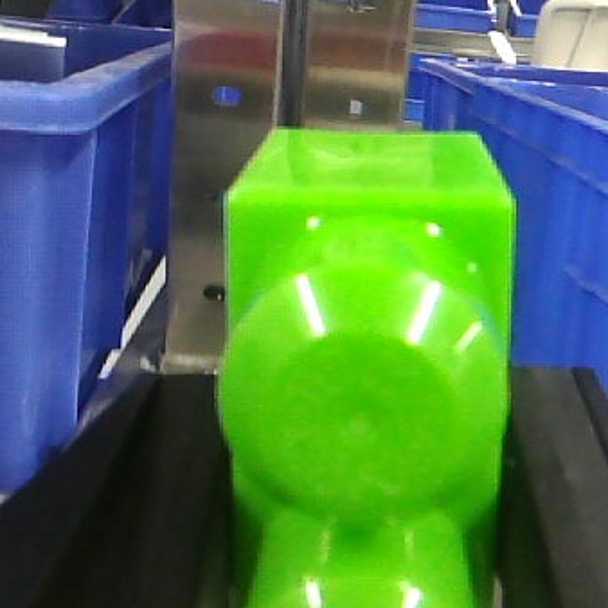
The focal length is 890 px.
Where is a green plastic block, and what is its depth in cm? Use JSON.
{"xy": [369, 272], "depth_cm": 8.9}
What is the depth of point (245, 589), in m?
0.09
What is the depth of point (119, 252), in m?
0.41
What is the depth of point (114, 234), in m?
0.39
